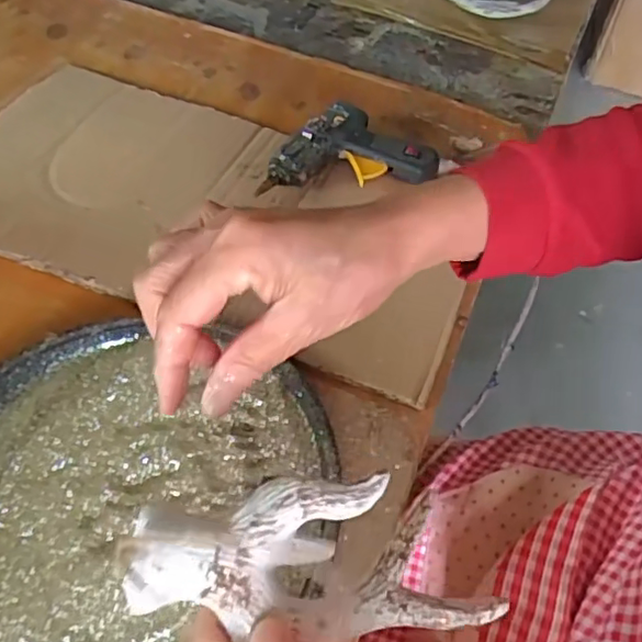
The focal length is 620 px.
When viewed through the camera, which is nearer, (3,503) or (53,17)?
(3,503)

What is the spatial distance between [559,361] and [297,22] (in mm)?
873

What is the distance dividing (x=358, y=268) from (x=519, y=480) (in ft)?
0.890

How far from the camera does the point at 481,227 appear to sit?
0.968 ft

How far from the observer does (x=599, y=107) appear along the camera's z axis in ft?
5.786

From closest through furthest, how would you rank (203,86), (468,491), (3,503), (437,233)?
(437,233) → (3,503) → (468,491) → (203,86)

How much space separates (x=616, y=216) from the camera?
327 millimetres

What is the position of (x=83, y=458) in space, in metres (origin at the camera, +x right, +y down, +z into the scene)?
(-0.132, 0.076, 0.383)

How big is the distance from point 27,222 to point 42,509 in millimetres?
222

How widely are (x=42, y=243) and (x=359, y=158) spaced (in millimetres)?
249

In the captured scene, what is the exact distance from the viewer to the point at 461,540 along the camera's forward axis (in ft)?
1.497

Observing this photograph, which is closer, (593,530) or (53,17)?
(593,530)

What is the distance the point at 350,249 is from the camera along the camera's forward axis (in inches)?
10.68

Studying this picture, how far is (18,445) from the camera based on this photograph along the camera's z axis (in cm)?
39.3

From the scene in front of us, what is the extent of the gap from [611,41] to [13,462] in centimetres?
181.9

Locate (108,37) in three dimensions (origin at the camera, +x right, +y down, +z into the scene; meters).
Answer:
(-0.219, -0.297, 0.650)

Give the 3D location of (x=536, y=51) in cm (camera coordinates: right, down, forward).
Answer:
(25.8, -32.3, 68.7)

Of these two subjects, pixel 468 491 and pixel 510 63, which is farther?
pixel 510 63

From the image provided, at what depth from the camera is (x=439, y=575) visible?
45.8 cm

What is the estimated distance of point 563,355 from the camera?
1241mm

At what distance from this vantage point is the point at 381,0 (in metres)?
0.753

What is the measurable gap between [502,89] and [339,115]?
0.221m

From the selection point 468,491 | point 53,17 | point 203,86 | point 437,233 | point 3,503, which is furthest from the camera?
point 53,17
